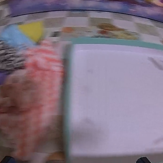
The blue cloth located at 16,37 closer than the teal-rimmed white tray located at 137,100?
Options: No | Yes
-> No
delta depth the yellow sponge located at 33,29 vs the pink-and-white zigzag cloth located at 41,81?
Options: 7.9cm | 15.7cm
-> 7.9cm
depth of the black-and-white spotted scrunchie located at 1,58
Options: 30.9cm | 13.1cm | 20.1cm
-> 20.1cm
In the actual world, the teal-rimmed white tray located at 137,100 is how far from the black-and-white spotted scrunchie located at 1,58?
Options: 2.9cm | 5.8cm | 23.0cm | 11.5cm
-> 23.0cm
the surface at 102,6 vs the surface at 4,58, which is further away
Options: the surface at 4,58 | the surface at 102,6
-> the surface at 102,6
